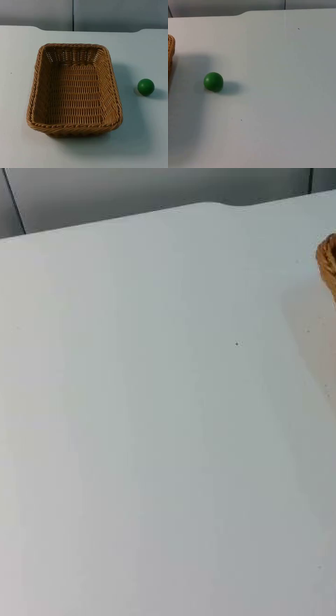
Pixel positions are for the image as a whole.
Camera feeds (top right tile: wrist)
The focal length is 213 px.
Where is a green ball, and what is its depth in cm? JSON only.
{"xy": [213, 82], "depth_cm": 46.2}
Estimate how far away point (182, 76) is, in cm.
52.8
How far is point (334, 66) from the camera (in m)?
0.550
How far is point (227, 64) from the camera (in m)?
0.555
